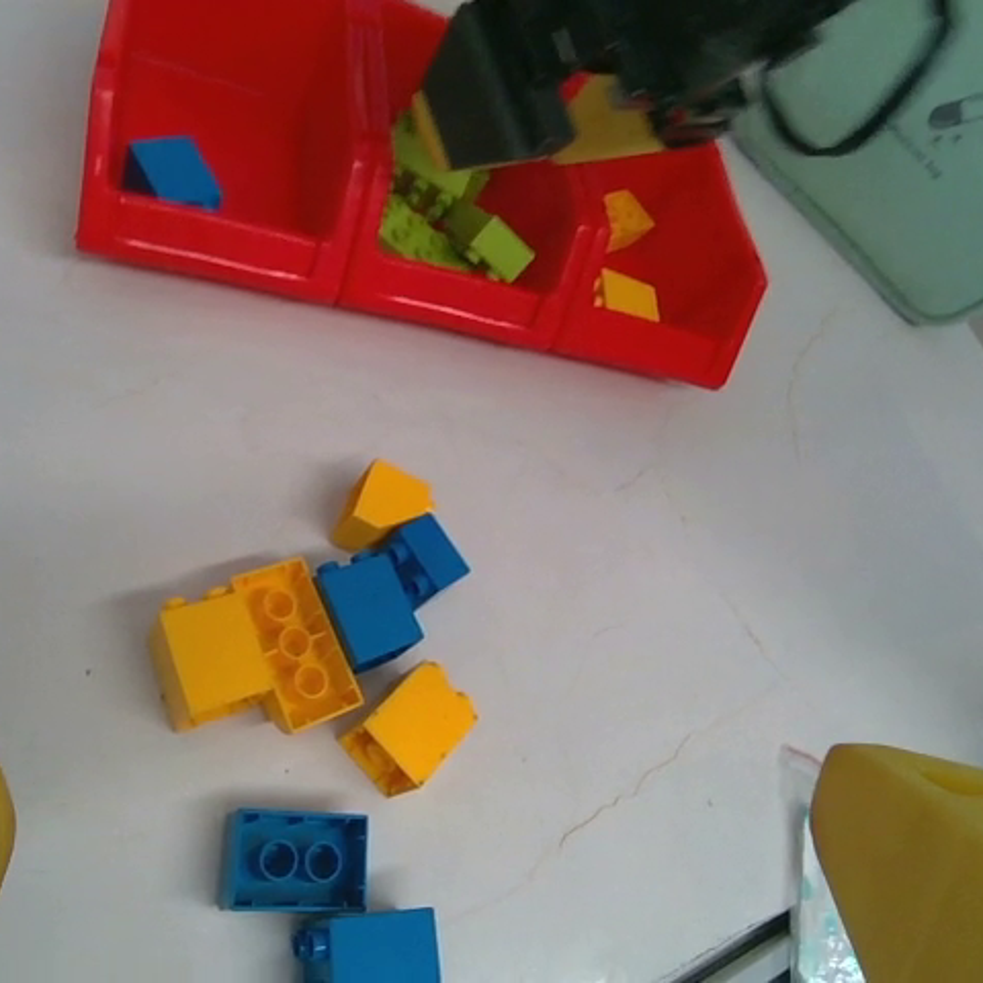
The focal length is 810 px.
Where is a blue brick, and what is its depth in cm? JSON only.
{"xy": [287, 861], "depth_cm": 27.9}
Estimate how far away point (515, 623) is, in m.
0.378
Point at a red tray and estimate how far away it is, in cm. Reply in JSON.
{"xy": [287, 117], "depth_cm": 47.1}
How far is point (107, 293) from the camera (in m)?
0.370
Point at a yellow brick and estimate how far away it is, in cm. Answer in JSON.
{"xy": [424, 717], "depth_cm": 30.7}
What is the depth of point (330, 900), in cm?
28.0
